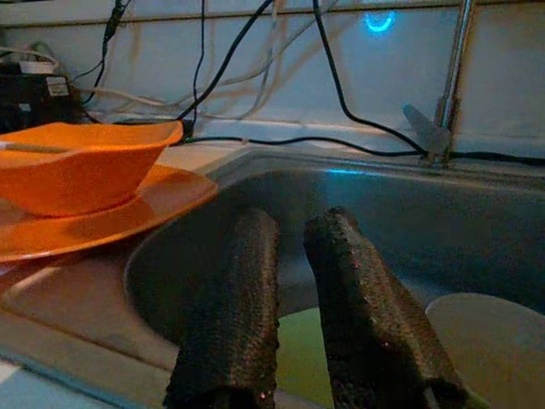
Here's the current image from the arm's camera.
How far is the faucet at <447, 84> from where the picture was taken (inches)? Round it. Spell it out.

Seventeen inches

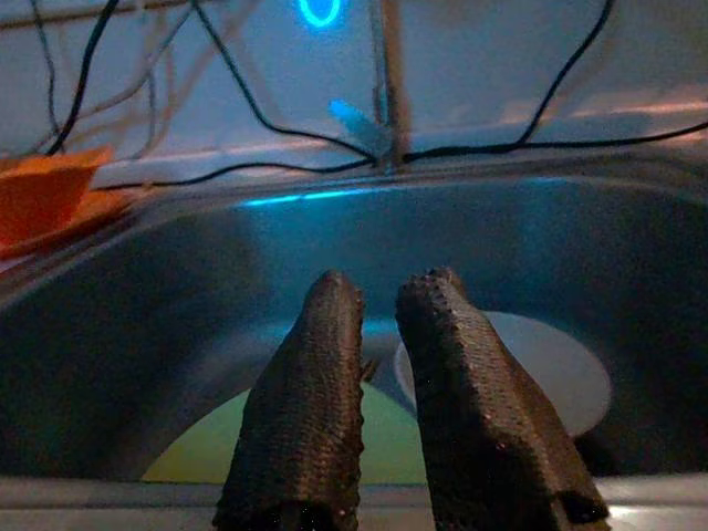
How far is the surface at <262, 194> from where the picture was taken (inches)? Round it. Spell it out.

Eighteen inches

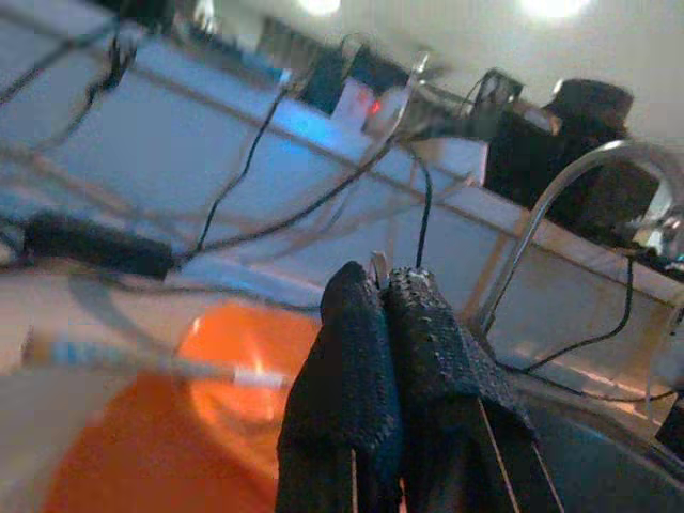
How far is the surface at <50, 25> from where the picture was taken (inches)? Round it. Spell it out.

Sixteen inches

